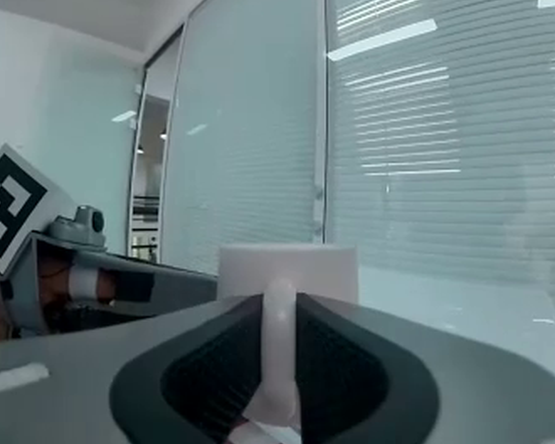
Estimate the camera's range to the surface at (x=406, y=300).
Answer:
I'd say 0.532 m.
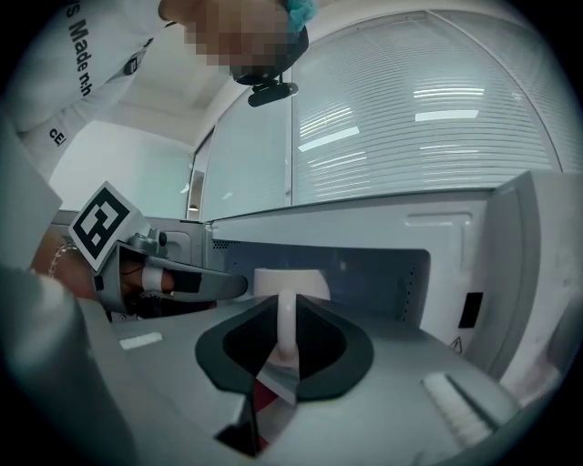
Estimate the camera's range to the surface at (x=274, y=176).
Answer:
I'd say 0.602 m.
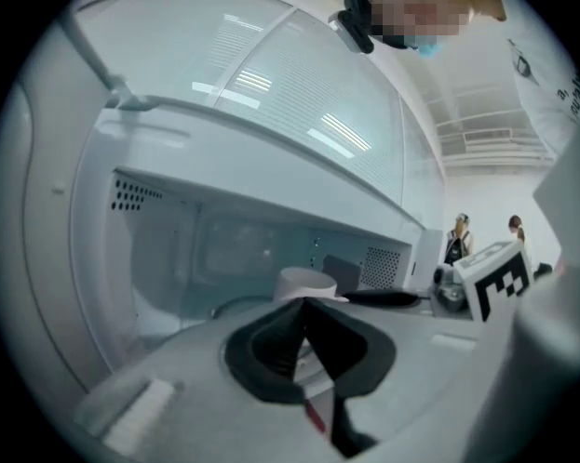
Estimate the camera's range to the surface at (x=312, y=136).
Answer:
I'd say 0.452 m.
